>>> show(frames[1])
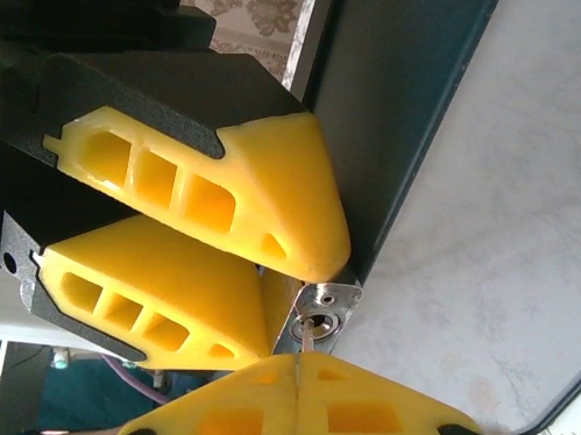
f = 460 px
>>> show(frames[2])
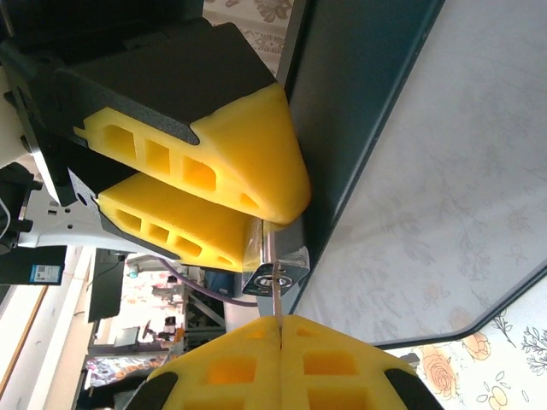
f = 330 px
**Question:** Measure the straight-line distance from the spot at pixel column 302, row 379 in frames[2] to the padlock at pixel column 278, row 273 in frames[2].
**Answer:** Best guess: 4.3 cm.

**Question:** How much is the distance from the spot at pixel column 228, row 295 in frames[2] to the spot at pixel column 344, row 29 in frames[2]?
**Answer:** approx 85.5 cm

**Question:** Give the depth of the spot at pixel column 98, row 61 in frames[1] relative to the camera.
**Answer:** It's about 8.4 cm away.

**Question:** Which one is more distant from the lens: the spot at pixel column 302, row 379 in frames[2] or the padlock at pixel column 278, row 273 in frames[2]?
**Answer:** The padlock at pixel column 278, row 273 in frames[2] is further.

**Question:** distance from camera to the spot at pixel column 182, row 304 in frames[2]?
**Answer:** About 396.2 cm from the camera.

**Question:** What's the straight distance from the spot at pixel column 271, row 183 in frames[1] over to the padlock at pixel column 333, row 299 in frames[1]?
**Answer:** Best guess: 3.2 cm.

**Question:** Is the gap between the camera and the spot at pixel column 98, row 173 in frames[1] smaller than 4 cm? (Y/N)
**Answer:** N

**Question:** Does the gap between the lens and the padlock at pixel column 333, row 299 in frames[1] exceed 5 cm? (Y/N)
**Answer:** Y

